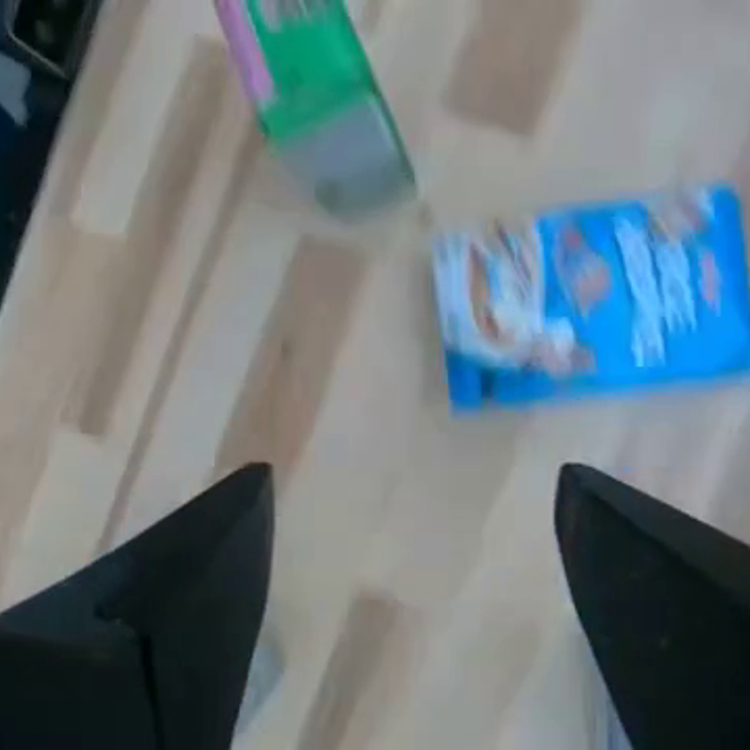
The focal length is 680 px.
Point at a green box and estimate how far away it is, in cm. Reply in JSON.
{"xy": [307, 86], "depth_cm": 20.4}
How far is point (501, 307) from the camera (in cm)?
27.3
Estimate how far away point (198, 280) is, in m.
0.340
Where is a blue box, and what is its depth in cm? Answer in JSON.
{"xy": [598, 303], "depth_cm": 26.6}
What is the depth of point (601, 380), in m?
0.268
